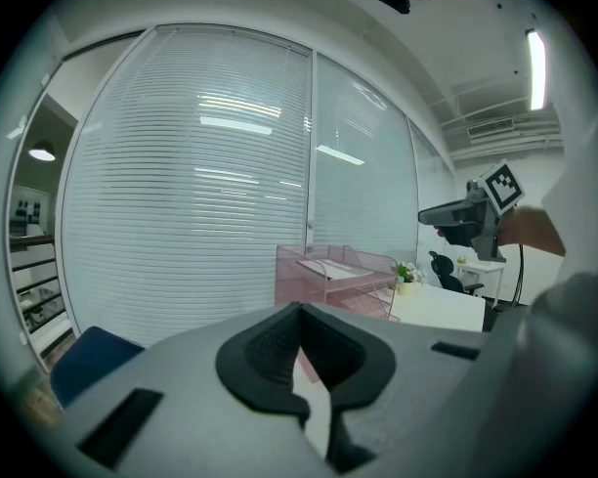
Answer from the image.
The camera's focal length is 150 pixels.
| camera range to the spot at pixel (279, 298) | 49 centimetres |
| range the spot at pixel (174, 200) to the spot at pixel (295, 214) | 46 centimetres |
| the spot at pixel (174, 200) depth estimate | 41 centimetres |
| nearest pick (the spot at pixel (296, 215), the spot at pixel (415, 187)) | the spot at pixel (296, 215) |
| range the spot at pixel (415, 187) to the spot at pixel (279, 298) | 143 centimetres |
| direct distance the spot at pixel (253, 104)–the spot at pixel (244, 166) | 32 centimetres |
